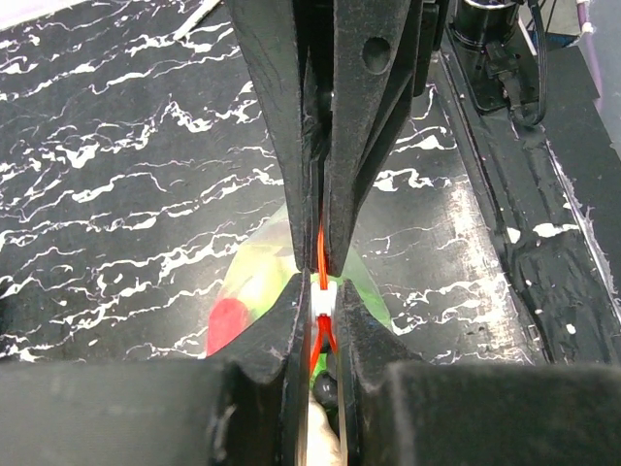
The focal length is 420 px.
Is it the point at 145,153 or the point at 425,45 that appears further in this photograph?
the point at 145,153

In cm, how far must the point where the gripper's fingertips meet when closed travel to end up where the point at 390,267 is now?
25.4

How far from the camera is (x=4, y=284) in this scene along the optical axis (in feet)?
1.578

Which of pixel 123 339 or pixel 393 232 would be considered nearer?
pixel 393 232

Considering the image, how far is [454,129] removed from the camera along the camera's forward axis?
417mm

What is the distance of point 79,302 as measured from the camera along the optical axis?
45.5 cm

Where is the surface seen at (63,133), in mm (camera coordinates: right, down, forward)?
(-301, -121, 523)

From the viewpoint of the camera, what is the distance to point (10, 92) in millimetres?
561

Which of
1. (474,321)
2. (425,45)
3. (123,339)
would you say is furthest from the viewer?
(123,339)

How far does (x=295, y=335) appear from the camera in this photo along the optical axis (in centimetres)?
9.4

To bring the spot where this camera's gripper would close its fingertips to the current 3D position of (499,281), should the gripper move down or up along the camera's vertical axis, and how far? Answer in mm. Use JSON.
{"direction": "down", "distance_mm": 23}

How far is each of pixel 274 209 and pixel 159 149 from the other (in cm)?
16.0

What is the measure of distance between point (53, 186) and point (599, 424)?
1.894 ft

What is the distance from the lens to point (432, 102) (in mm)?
430

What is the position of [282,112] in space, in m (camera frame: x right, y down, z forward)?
(-0.008, -0.036, 0.126)

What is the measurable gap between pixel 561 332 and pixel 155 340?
37.8 centimetres

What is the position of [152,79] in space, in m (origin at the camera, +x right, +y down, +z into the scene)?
(-0.190, -0.186, 0.517)

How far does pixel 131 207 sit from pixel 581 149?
465 millimetres

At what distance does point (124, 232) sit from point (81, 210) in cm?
6.6

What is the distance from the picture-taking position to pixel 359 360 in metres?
0.078

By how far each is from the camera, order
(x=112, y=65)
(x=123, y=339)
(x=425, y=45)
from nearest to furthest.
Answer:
(x=425, y=45) → (x=123, y=339) → (x=112, y=65)

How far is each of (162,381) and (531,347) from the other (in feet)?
1.263

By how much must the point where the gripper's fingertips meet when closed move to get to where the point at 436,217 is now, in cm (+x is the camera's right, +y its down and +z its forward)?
(11.5, -3.5, 24.8)

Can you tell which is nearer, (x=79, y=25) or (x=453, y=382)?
(x=453, y=382)

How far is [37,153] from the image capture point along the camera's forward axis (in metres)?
0.523

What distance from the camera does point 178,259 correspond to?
1.453 ft

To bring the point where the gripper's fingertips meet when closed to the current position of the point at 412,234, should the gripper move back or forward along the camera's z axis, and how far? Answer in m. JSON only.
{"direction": "forward", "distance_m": 0.248}
